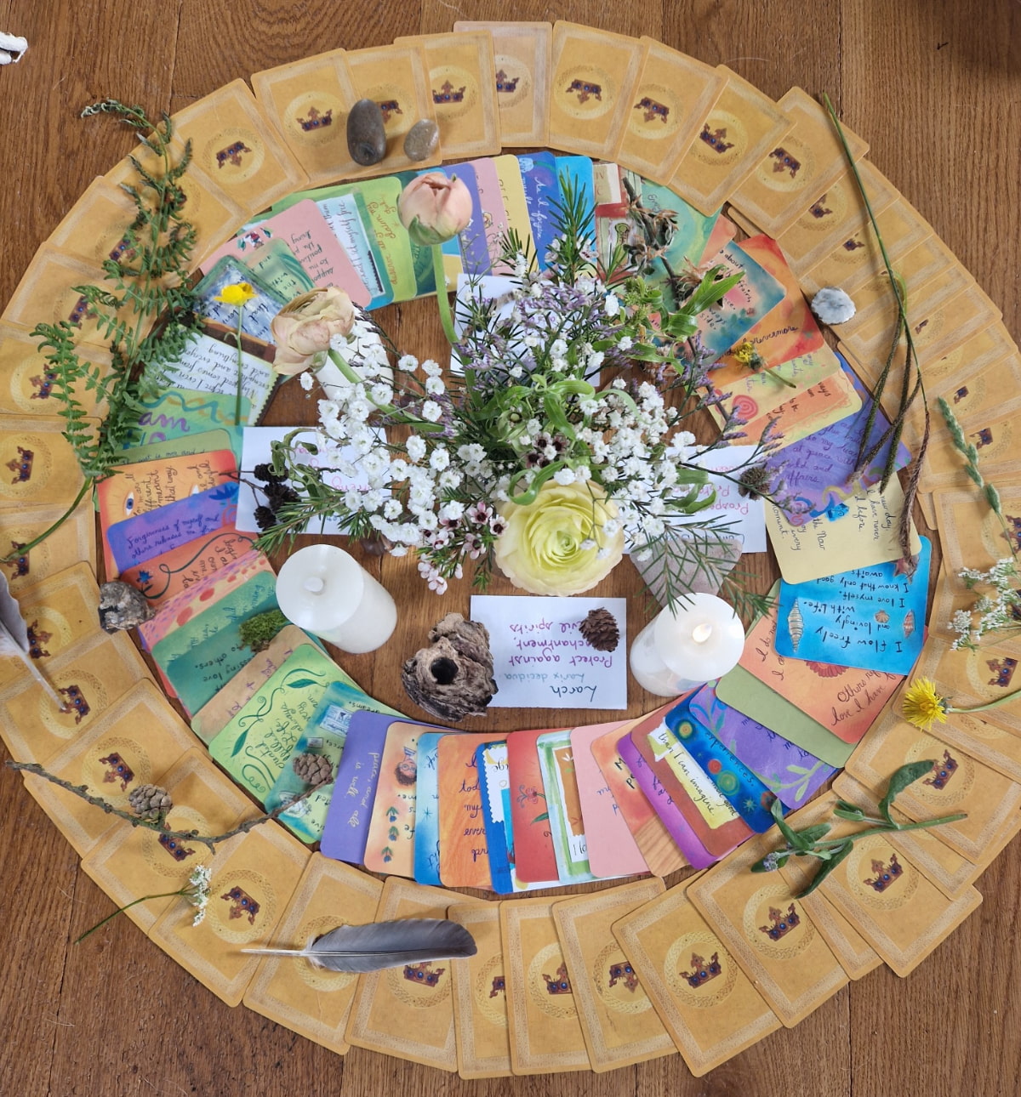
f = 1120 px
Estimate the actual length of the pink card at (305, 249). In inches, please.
5.1 inches
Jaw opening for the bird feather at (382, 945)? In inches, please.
1.4 inches
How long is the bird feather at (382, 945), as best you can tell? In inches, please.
7.2 inches
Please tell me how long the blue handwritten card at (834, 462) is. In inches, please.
4.6 inches
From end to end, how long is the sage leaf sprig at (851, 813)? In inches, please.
6.6 inches
